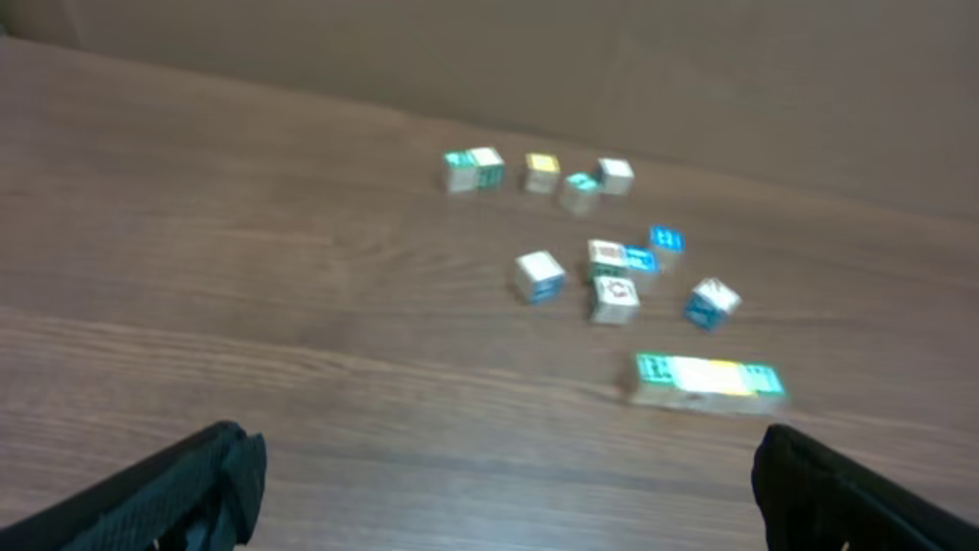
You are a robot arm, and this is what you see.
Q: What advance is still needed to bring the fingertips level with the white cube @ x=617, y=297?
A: 304 millimeters.
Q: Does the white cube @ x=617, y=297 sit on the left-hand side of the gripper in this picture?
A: No.
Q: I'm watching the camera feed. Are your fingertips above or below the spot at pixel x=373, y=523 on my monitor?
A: Above.
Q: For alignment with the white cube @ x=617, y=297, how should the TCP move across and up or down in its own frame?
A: Right: 107 millimeters, then down: 131 millimeters.
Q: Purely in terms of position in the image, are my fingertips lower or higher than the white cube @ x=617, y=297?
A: Lower.
